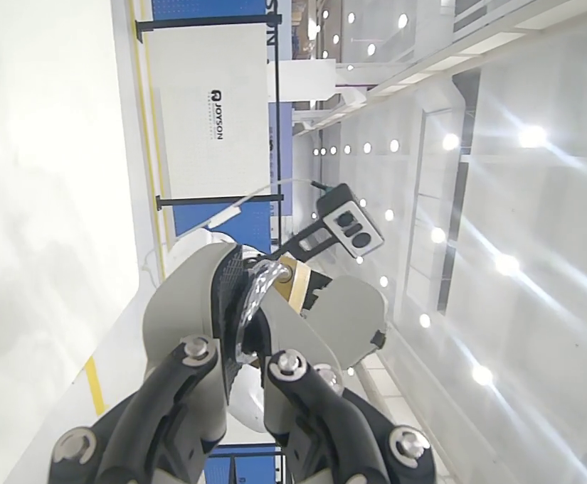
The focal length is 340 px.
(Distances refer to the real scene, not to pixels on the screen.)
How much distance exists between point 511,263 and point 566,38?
14.396 feet

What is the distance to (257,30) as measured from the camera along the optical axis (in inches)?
109.34

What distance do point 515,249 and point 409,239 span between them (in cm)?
292.5

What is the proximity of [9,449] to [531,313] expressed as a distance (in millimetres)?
9144

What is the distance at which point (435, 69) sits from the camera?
8876mm

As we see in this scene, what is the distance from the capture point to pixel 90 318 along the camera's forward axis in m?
0.486

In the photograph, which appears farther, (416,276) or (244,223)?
(416,276)

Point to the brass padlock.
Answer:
(295, 281)

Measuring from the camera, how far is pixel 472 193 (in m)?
8.819

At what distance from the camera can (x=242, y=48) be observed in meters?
2.806

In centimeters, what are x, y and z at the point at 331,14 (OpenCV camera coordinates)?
(115.5, -710.0, 1137.0)

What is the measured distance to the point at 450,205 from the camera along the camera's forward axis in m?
9.332

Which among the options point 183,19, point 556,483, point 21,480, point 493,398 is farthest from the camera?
point 493,398

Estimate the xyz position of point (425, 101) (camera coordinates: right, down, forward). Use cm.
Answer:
(347.8, -368.7, 977.1)

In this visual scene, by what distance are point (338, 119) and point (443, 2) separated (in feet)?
13.980

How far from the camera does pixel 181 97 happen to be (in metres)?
2.871

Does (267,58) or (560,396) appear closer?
(267,58)

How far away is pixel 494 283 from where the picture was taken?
8.335m
